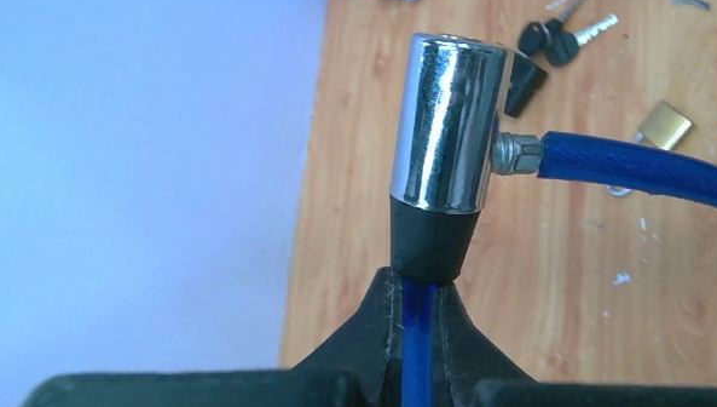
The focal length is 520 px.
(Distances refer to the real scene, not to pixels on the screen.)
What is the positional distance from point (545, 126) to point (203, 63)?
1.468ft

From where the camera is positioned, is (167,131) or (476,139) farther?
(167,131)

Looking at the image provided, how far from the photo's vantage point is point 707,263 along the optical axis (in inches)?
12.19

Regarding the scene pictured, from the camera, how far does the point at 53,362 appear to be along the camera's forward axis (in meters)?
0.574

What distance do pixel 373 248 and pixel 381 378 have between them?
52.4cm

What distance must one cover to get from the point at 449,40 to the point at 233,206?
616mm

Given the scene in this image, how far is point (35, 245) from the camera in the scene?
0.574 m

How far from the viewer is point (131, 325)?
621 mm

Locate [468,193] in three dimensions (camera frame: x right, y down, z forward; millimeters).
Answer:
(26, -2, 122)

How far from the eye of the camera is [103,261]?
60.9 cm

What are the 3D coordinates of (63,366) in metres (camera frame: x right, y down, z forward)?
(-0.308, 0.172, 0.580)

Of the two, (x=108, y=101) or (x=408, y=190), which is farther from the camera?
(x=108, y=101)

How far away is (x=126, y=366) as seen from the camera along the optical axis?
615 mm

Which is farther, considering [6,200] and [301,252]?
[301,252]

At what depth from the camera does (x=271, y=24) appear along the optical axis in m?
0.748

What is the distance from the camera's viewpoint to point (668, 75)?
0.356 m

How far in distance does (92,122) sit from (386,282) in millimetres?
572
